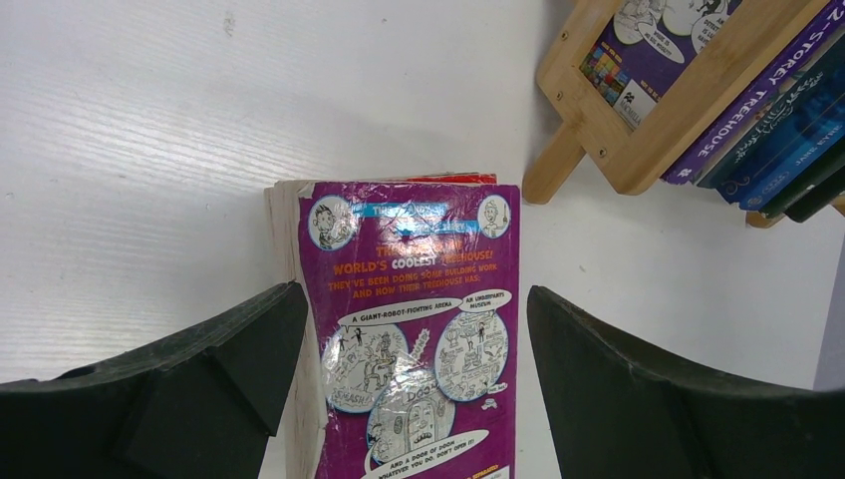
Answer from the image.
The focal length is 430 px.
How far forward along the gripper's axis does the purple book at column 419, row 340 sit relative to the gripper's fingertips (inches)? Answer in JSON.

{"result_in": 0.6}

